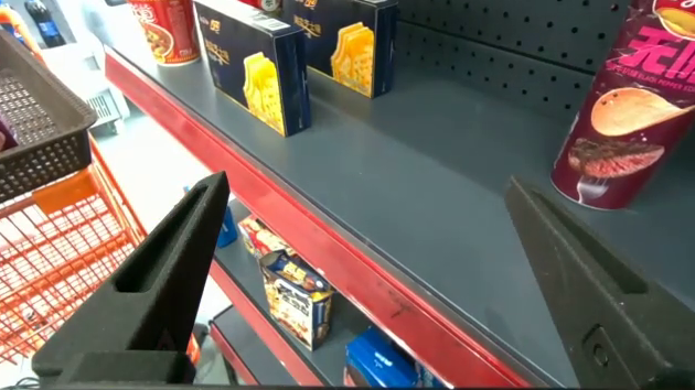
Please tell me the depth of the grey shelf at pixel (435,186) as seen from the camera. Answer in millimeters.
340 millimeters
Can you estimate how far the grey shelf at pixel (435,186) is from the spot at pixel (577,130) in millimeters?
121 millimeters
Could you estimate how far the spot at pixel (467,18) is from the camera in millimeters?
454 millimeters
How far does the spot at pixel (285,275) lie from the point of view of this shot in millimeters?
551 millimeters
What's the spatial distance between the spot at pixel (578,147) and the spot at pixel (285,275) in millimeters?
416 millimeters
Tell me: the spot at pixel (178,296) or the spot at pixel (578,147), which is nearer the camera?
the spot at pixel (178,296)
Which sits further from the lens, the spot at pixel (129,68) or the spot at pixel (577,130)?
the spot at pixel (129,68)
distance from the spot at pixel (129,68) to the spot at pixel (446,271) in millimeters?
530 millimeters
